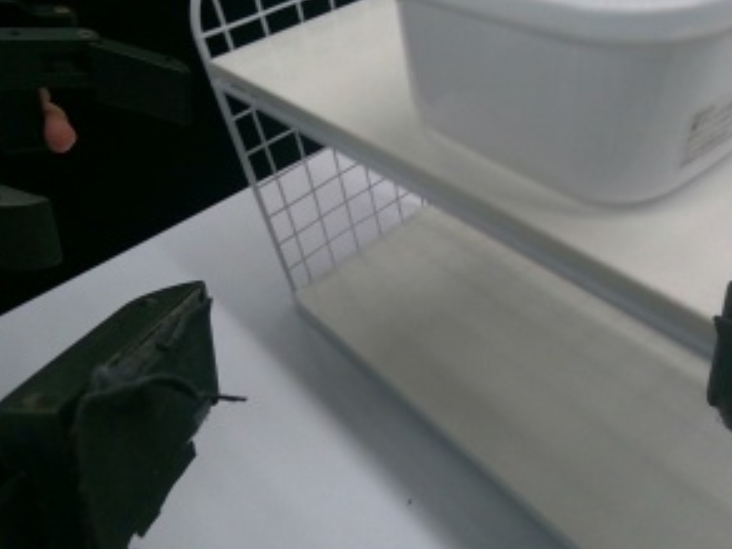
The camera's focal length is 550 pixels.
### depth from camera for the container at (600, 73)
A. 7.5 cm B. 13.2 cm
B

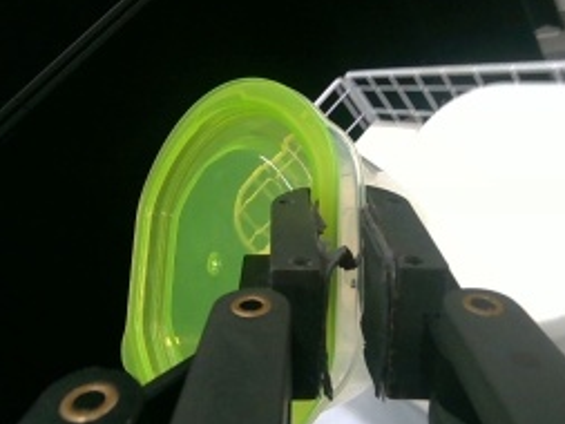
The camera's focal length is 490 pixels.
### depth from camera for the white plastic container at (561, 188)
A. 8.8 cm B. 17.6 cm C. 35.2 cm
B

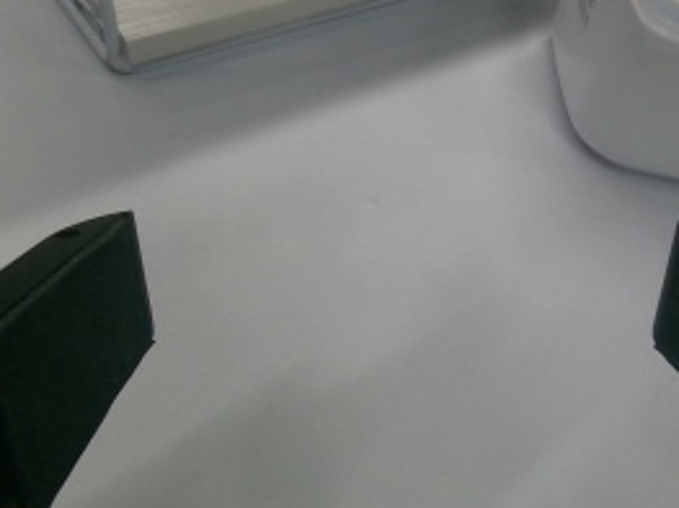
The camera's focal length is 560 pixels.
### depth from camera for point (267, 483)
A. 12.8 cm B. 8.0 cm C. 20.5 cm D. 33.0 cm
A

